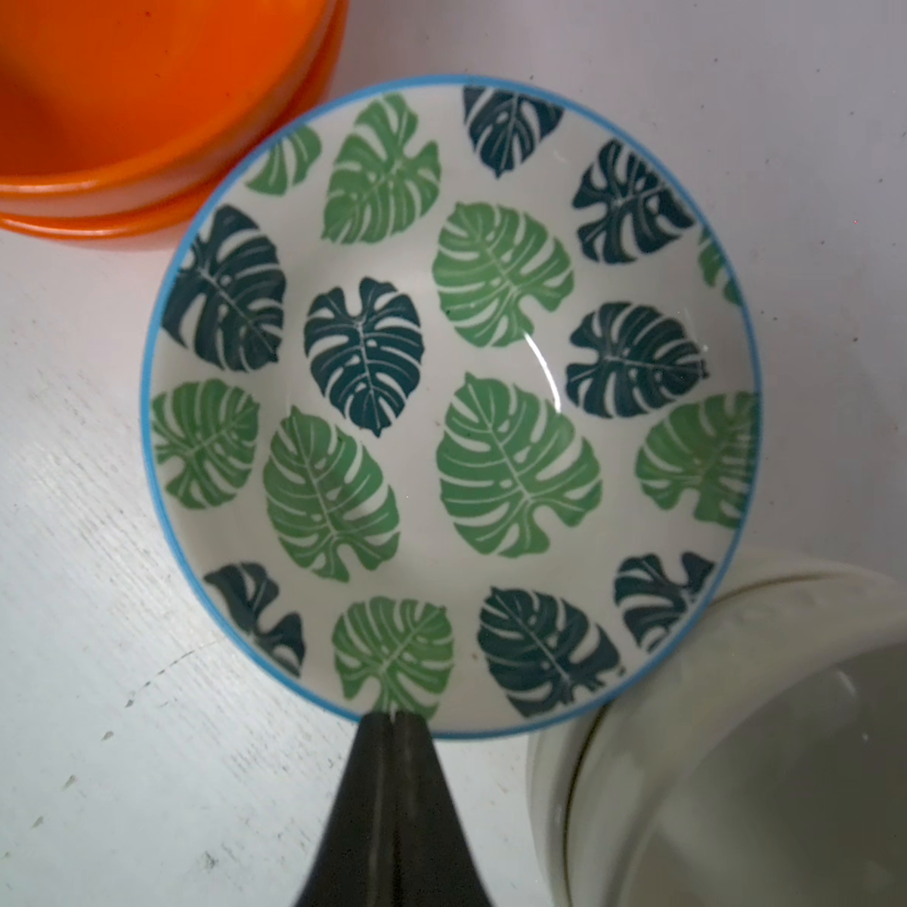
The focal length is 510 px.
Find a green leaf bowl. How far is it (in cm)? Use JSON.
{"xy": [450, 379], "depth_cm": 14.4}
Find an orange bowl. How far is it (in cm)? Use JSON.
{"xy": [47, 108], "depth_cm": 12.7}
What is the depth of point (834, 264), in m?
0.174
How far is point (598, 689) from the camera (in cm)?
10.0
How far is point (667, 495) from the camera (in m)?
0.114
